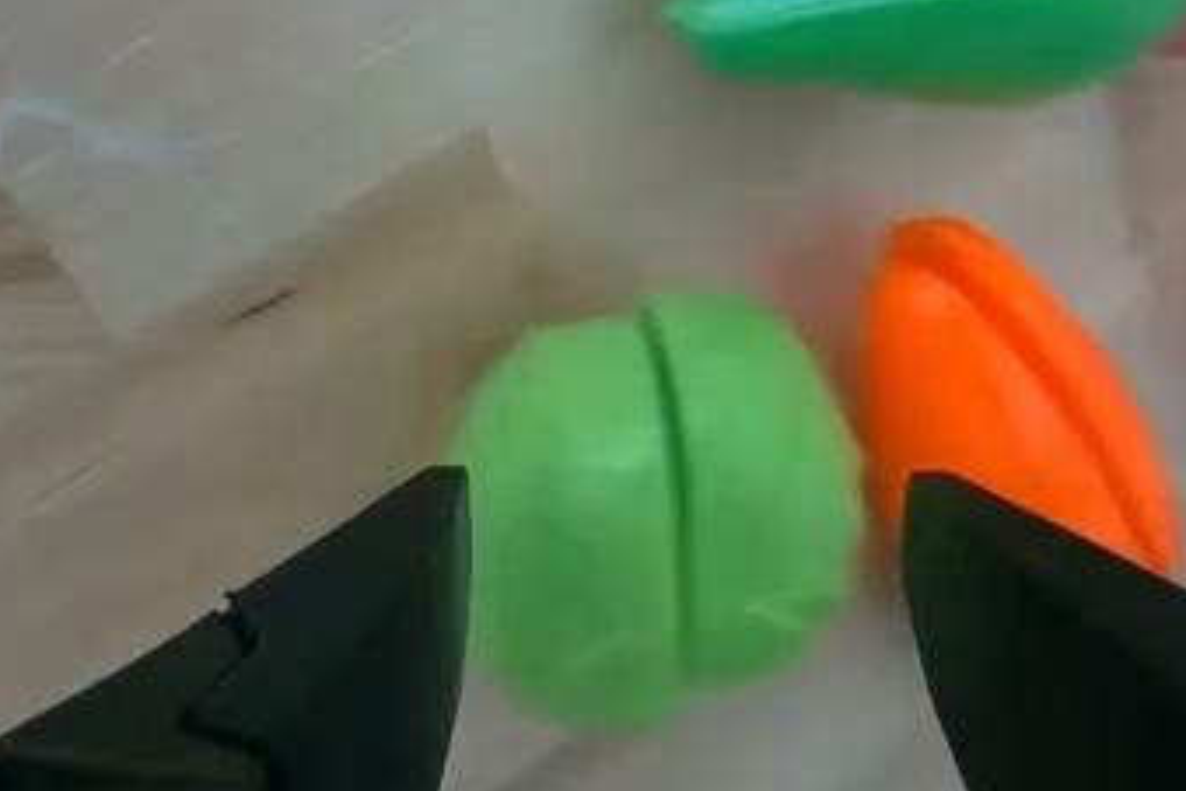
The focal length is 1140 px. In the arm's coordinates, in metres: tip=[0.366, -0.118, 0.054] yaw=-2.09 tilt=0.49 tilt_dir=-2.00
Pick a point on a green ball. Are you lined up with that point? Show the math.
Green ball: at (659, 453)
Going straight down, the gripper lands at: (653, 488)
Offset right in the image ≈ 0.002 m
Offset up in the image ≈ 0.003 m
Image right, in the arm's axes = (cos(yaw), sin(yaw)) = (cos(-2.09), sin(-2.09)) = (-0.496, -0.868)
Image up, in the arm's axes = (-sin(yaw), cos(yaw)) = (0.868, -0.496)
Move = offset right × image right + offset up × image up = 0.002 × (-0.496, -0.868) + 0.003 × (0.868, -0.496) = (0.002, -0.003) m
Target = tip + move = (0.366, -0.118) + (0.002, -0.003) = (0.368, -0.121) m
Length of the move = √(0.002² + (-0.003)²) = 0.004 m
Lined up (within 0.02 m)? 0.004 < 0.02, so yes
